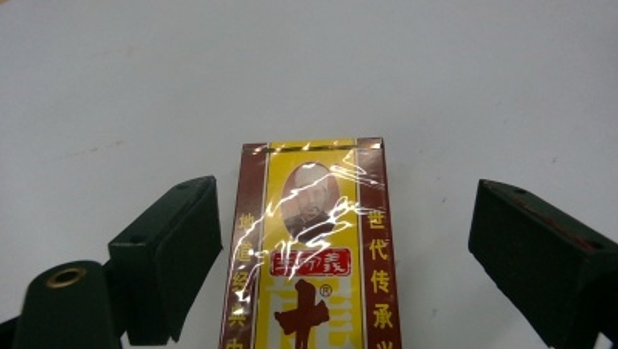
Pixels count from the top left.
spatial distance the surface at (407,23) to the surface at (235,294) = 17.3cm
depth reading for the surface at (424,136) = 16.1cm
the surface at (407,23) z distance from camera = 19.5cm
